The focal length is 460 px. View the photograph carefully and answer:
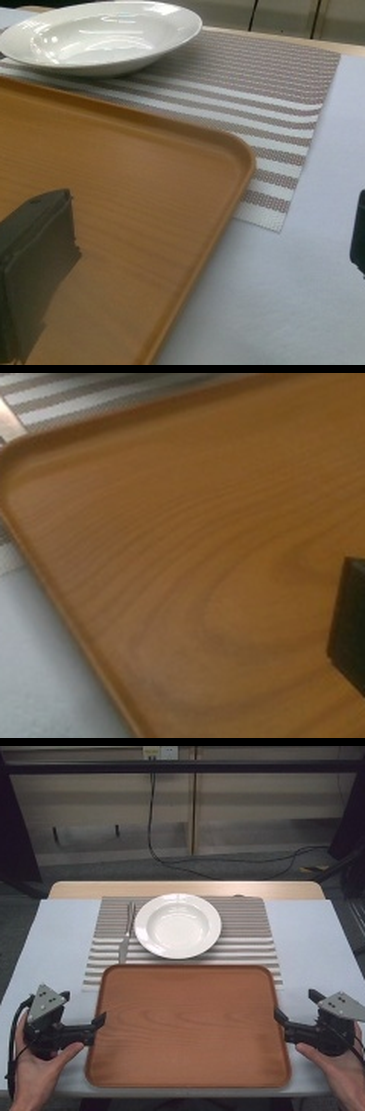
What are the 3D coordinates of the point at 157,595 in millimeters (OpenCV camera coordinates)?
(-10, 16, 183)

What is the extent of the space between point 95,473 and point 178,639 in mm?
95

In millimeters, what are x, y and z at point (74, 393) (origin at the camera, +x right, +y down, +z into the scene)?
(-66, -100, 273)

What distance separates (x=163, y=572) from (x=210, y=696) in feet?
0.17

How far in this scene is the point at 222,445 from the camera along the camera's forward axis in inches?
10.10

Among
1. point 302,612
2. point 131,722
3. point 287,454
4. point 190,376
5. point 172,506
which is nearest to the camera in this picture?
point 131,722

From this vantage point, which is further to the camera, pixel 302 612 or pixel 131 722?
pixel 302 612

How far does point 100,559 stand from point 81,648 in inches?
1.81

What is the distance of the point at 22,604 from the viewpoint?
171 mm

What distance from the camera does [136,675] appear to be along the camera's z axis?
16.0 cm

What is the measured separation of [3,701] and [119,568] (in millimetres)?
69

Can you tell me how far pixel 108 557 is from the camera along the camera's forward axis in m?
0.19

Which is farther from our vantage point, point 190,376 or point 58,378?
point 190,376

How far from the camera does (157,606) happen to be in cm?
18.0

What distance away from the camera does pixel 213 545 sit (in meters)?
0.21

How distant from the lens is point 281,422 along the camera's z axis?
0.28m

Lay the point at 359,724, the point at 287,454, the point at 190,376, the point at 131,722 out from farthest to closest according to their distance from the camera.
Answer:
the point at 190,376
the point at 287,454
the point at 359,724
the point at 131,722

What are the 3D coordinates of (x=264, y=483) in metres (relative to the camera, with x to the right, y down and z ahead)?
(0.039, -0.036, 0.242)

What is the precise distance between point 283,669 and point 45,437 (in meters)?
0.15

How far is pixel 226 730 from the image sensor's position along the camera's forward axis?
15.6cm

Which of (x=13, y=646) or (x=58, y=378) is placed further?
(x=58, y=378)

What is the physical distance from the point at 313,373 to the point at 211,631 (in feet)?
0.73

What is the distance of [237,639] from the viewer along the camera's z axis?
0.18m
